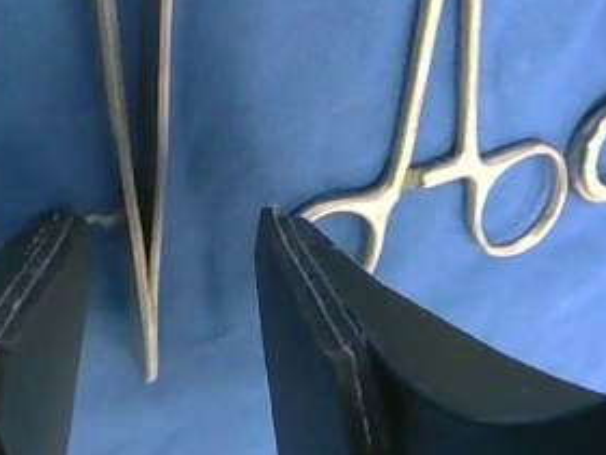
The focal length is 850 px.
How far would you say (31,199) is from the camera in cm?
13.8

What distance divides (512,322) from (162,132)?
118mm

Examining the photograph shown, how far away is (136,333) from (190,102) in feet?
0.163

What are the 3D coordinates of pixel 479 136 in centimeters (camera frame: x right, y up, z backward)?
(3.6, 1.9, -18.0)

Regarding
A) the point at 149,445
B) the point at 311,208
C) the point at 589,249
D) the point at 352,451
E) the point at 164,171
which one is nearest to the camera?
the point at 352,451

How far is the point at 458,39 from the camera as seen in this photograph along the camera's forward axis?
6.41 inches

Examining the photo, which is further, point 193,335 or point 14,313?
point 193,335

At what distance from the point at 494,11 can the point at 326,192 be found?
4.7cm

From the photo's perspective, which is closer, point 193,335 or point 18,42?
point 18,42

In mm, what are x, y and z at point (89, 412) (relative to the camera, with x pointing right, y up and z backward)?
(-43, -37, -172)

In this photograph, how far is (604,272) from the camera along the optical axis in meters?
0.231

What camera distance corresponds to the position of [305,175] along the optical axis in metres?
0.163

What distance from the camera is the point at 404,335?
0.092 m

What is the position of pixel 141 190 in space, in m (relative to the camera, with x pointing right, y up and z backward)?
(-0.028, 0.006, -0.146)

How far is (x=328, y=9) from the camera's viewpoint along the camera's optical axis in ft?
0.474

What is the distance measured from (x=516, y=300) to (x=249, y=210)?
8.7 centimetres

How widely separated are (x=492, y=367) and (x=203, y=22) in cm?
7.6

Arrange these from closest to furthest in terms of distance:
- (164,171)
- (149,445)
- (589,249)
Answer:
1. (164,171)
2. (149,445)
3. (589,249)

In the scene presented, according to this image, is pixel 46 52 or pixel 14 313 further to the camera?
pixel 46 52

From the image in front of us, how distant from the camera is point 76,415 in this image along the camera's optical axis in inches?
6.73

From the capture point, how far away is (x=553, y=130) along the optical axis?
0.191 meters

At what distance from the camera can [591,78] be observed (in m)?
0.187
